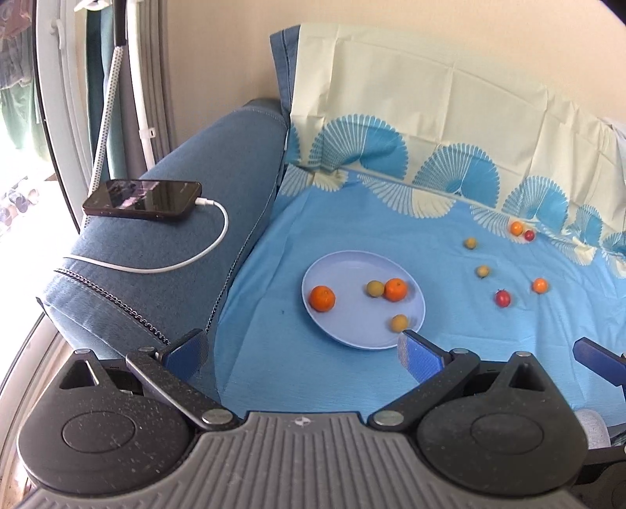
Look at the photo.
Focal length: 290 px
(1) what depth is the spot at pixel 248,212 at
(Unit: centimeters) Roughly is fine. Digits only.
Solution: 47
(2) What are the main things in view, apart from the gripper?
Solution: Sofa, phone, white cable, plate, small round fruits, patterned cloth
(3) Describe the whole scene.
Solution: A dark gripper reaches towards a blue sofa covered with a blue and cream cloth that has a fan-like pattern. A plate with small orange and yellowish-green round items sits on the cloth, and more small round items, some of them red, lie to its right. A black phone with a white cable plugged in rests on the sofa's arm, next to a bright window or glass door.
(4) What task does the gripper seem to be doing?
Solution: Probably moving small round fruits to or from a plate
